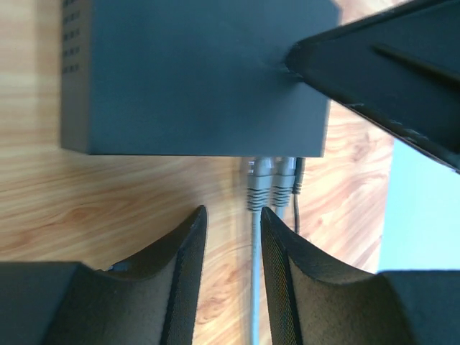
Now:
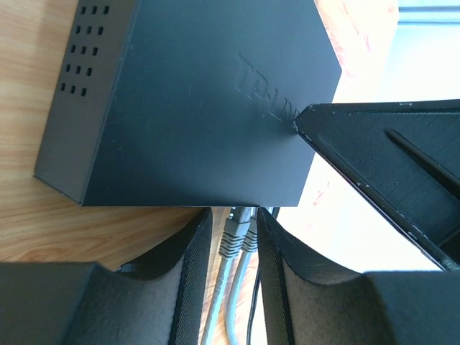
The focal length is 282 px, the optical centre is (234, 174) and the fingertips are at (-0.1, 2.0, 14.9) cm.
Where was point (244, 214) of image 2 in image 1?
[262, 168]
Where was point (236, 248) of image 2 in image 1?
[262, 201]
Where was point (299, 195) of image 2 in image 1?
[320, 145]
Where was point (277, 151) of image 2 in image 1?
[282, 101]
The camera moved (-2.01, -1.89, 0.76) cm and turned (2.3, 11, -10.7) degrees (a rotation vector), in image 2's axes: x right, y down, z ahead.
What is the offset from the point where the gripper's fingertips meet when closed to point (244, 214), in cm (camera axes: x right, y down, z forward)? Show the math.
In image 1: (262, 168)
Lens distortion: small
Corrected for the turn = (262, 168) rotated by (-2.3, -11, 10.7) degrees = (208, 180)
Shift in x = 208 - 244 = -36 px
Pixels from centre = 208 - 234 = -26 px
Depth = (focal length * move right - pixels from centre * move ahead) / shift = (282 * (-2.01) - (-26) * 0.76) / (-36) = (-566.82 - (-19.76)) / (-36) = -547.06 / (-36) = 15.2 cm
Right of the camera = (x - centre x) * depth / focal length = (244 - 234) * 15.2 / 282 = 0.5 cm
Down from the camera = (y - centre y) * depth / focal length = (214 - 174) * 15.2 / 282 = 2.2 cm
Offset = (right, down, depth) - fingertips = (0.5, 2.2, 15.2) - (-0.1, 2.0, 14.9) = (0.6, 0.2, 0.3) cm
If I closed now, would that point be between the fingertips? yes
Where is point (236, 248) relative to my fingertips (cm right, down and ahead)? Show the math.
In image 1: (262, 201)
Lens distortion: small
Corrected for the turn = (262, 201) rotated by (-2.3, -11, 10.7) degrees = (201, 212)
Shift in y = 212 - 248 = -36 px
Pixels from centre = 212 - 174 = 38 px
Depth = (focal length * move down - pixels from centre * move ahead) / shift = (282 * (-1.89) - 38 * 0.76) / (-36) = (-532.98 - 28.88) / (-36) = -561.86 / (-36) = 15.6 cm
Right of the camera = (x - centre x) * depth / focal length = (236 - 234) * 15.6 / 282 = 0.1 cm
Down from the camera = (y - centre y) * depth / focal length = (248 - 174) * 15.6 / 282 = 4.1 cm
Offset = (right, down, depth) - fingertips = (0.1, 4.1, 15.6) - (-0.1, 2.0, 14.9) = (0.2, 2.1, 0.7) cm
If I closed now, would that point be between the fingertips? no
